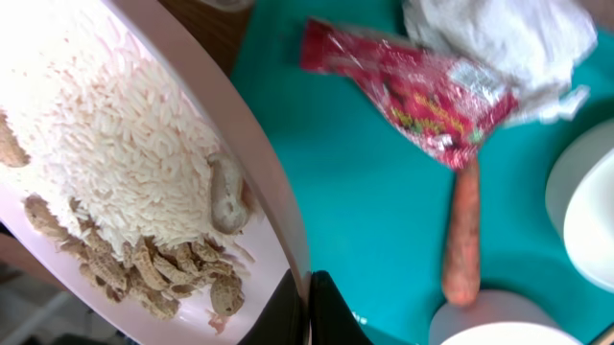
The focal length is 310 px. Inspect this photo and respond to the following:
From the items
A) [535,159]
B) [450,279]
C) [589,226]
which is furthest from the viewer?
[450,279]

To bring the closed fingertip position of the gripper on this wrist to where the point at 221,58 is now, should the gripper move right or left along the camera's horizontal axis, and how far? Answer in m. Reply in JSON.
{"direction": "left", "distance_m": 0.063}

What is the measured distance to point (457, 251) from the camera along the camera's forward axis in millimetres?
235

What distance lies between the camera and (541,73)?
0.169 metres

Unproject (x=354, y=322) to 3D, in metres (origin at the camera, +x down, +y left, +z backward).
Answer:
(0.030, -0.009, -0.063)

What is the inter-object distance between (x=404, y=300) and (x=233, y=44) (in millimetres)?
265

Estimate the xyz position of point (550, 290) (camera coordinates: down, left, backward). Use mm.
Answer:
(100, -206, -262)

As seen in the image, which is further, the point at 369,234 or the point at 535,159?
the point at 369,234

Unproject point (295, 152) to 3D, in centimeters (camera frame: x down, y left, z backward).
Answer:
(-1.6, 1.0, -24.7)

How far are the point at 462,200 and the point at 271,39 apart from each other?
0.177 m

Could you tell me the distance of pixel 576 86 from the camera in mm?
198

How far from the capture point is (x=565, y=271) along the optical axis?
0.829ft

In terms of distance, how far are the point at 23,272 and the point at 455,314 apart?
467 mm

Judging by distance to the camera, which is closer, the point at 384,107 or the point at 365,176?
the point at 384,107

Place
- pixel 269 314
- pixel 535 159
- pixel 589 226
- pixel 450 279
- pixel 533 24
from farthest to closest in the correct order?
1. pixel 450 279
2. pixel 535 159
3. pixel 589 226
4. pixel 533 24
5. pixel 269 314

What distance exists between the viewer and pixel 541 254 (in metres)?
0.250

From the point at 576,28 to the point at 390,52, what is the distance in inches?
3.51

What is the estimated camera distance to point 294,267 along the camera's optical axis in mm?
76

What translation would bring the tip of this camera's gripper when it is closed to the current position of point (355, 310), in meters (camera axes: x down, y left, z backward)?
(0.101, -0.048, -0.211)

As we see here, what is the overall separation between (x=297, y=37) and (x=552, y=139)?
189 millimetres

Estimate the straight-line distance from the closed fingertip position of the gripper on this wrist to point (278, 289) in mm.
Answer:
20

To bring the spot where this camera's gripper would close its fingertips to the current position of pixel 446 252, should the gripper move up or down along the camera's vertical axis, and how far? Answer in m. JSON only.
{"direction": "down", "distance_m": 0.028}

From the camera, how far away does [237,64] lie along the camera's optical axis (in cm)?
22.5

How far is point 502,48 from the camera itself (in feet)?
0.528

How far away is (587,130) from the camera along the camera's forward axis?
0.680 feet

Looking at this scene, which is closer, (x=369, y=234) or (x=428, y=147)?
(x=428, y=147)

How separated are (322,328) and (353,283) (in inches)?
9.69
